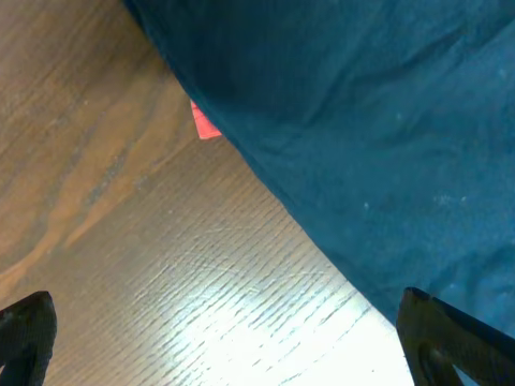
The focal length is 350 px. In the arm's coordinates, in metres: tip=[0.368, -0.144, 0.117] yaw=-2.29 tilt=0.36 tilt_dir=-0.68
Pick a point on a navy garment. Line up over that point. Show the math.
Navy garment: at (398, 128)
Spot straight below the gripper: (227, 233)
Offset right in the picture ≈ 0.100 m
Offset up in the picture ≈ 0.065 m
Picture right, in the arm's axes = (cos(yaw), sin(yaw)) = (cos(-2.29), sin(-2.29)) = (-0.659, -0.752)
Picture up, in the arm's axes = (-sin(yaw), cos(yaw)) = (0.752, -0.659)
Move = offset right × picture right + offset up × picture up = 0.100 × (-0.659, -0.752) + 0.065 × (0.752, -0.659) = (-0.017, -0.118) m
New position = tip + move = (0.368, -0.144) + (-0.017, -0.118) = (0.351, -0.262) m
Length of the move = √((-0.017)² + (-0.118)²) = 0.119 m
Already lined up (within 0.02 m)? 0.119 ≥ 0.02, so no
